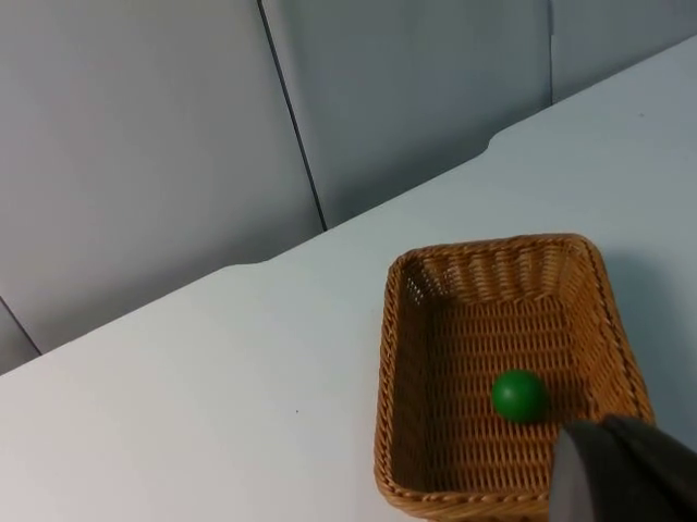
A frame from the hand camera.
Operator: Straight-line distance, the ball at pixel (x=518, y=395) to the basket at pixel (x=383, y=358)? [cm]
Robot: Straight line: 11.5 centimeters.
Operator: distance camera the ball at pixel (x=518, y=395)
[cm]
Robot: The camera is 53.3 centimeters from the ball at pixel (x=518, y=395).
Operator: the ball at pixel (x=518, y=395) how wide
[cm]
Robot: That'd be about 4.3 centimeters.
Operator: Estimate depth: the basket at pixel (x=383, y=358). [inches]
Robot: The basket at pixel (x=383, y=358) sits about 22.5 inches away.
